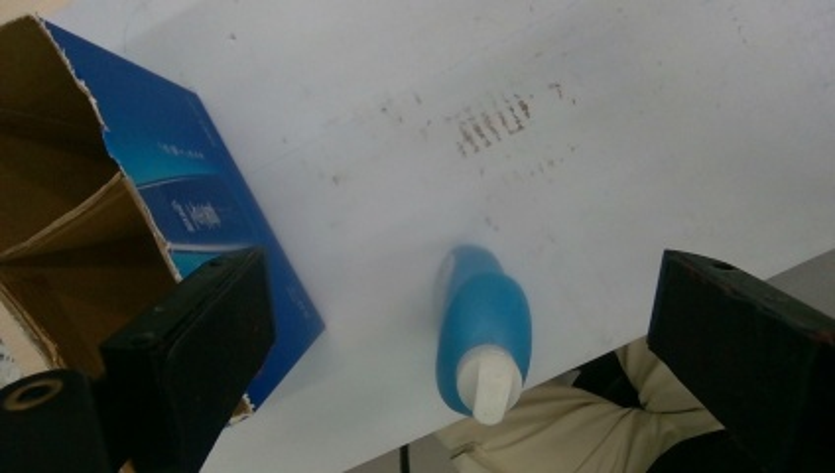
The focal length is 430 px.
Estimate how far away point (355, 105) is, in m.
0.369
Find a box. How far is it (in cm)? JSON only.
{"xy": [148, 156], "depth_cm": 24.9}
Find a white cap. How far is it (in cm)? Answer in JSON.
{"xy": [489, 369], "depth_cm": 19.4}
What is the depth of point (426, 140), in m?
0.372
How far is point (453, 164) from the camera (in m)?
0.374
